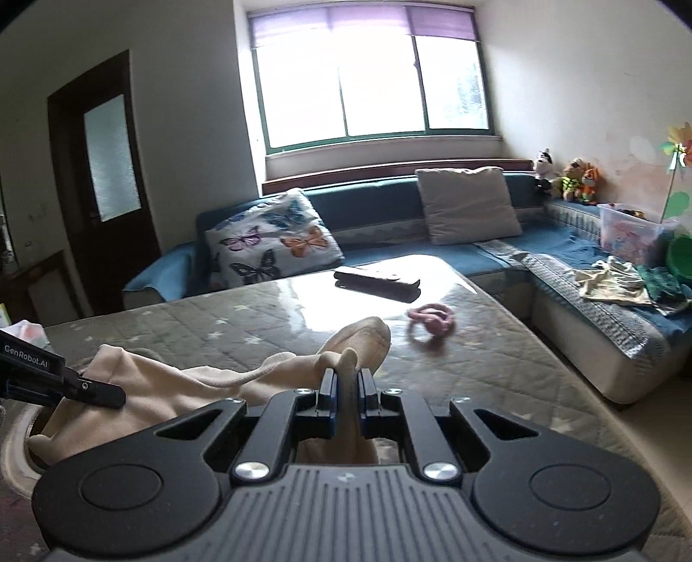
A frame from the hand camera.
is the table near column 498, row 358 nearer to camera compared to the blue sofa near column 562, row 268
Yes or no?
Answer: yes
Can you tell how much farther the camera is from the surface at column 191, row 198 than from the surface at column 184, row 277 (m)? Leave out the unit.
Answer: 0.32
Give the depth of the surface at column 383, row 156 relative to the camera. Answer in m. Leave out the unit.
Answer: 2.40
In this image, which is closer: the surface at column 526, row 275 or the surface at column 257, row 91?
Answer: surface at column 526, row 275
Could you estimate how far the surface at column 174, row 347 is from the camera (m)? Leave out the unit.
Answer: 0.44
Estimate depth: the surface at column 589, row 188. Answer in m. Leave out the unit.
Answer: 1.47
